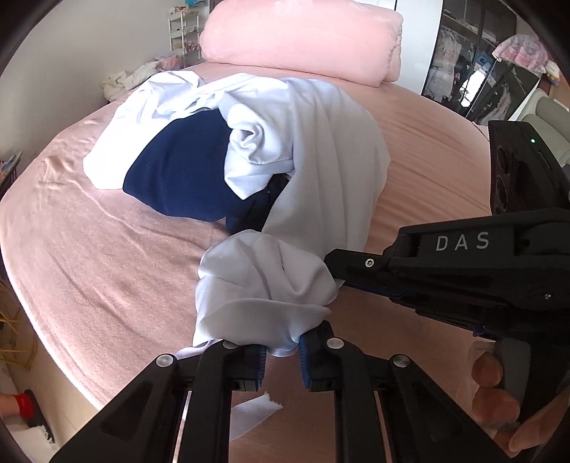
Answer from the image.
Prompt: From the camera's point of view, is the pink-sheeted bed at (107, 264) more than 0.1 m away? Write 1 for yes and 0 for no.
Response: 1

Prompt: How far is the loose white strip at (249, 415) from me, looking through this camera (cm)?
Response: Relative to the camera, the loose white strip at (249, 415) sits at a depth of 9.3 cm.

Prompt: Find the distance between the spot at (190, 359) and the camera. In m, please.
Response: The range from the camera to the spot at (190, 359) is 0.072 m.

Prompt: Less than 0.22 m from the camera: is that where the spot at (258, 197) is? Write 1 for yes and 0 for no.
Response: 1

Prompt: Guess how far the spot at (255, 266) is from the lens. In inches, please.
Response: The spot at (255, 266) lies at roughly 4.1 in from the camera.

